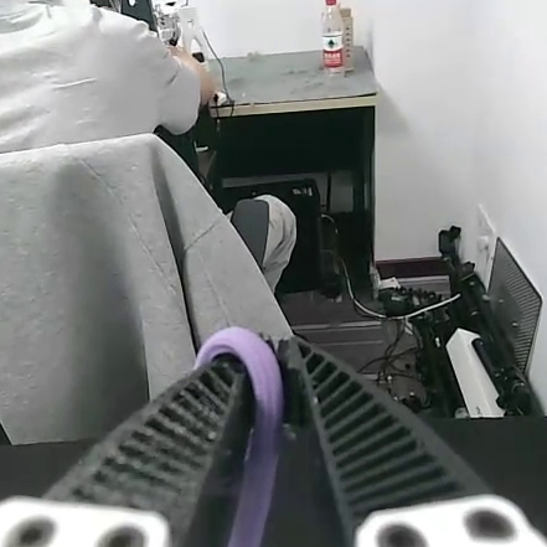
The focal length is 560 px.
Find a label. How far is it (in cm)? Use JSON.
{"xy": [331, 41], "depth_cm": 154.5}
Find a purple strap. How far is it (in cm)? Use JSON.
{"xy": [257, 481], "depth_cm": 11.5}
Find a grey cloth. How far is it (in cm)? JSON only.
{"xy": [81, 264], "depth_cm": 60.0}
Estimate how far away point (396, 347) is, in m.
1.689
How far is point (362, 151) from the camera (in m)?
1.766
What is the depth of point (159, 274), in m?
0.604
